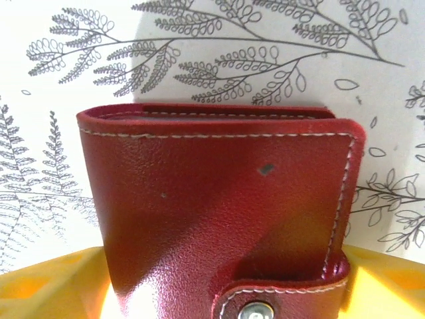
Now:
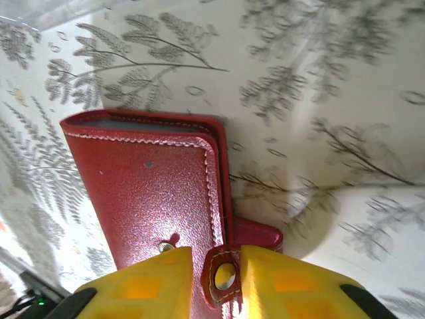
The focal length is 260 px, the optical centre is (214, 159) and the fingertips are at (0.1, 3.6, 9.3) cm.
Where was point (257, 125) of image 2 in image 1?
[416, 129]
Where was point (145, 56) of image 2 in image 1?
[283, 32]
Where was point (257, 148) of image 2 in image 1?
[404, 154]
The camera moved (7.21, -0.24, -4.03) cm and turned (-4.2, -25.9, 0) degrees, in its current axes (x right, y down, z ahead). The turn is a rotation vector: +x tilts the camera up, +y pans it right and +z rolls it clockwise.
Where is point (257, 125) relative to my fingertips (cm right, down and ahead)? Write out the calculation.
Match in image 1: (416, 129)
Lens distortion: small
With the camera's turn undone = (416, 129) rotated by (4.2, 25.9, 0) degrees = (750, 77)
Disparity in x = 750 - 257 = 493 px
Pixels from centre = 750 - 214 = 536 px
Depth = (focal length · move right - pixels from centre · move ahead) / disparity = (260 · 7.21 - 536 · (-4.03)) / 493 = (1874.6 - (-2160.08)) / 493 = 4034.68 / 493 = 8.2 cm
Right of the camera = (x - centre x) · depth / focal length = (257 - 214) · 8.2 / 260 = 1.4 cm
Down from the camera = (y - centre y) · depth / focal length = (125 - 159) · 8.2 / 260 = -1.1 cm
From the fingertips = (right, down, depth) - fingertips = (1.4, -1.1, 8.2) - (0.1, 3.6, 9.3) = (1.3, -4.7, -1.1) cm
Would closing now pinch that exact spot? no
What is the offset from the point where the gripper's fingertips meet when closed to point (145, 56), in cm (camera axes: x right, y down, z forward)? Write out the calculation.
Match in image 1: (283, 32)
Lens distortion: small
With the camera's turn undone = (283, 32) rotated by (4.2, 25.9, 0) degrees = (446, -34)
Disparity in x = 446 - 145 = 301 px
Pixels from centre = 446 - 214 = 232 px
Depth = (focal length · move right - pixels from centre · move ahead) / disparity = (260 · 7.21 - 232 · (-4.03)) / 301 = (1874.6 - (-934.96)) / 301 = 2809.56 / 301 = 9.3 cm
Right of the camera = (x - centre x) · depth / focal length = (145 - 214) · 9.3 / 260 = -2.5 cm
Down from the camera = (y - centre y) · depth / focal length = (56 - 159) · 9.3 / 260 = -3.7 cm
From the fingertips = (right, down, depth) - fingertips = (-2.5, -3.7, 9.3) - (0.1, 3.6, 9.3) = (-2.6, -7.3, 0.0) cm
Would closing now pinch that exact spot? no
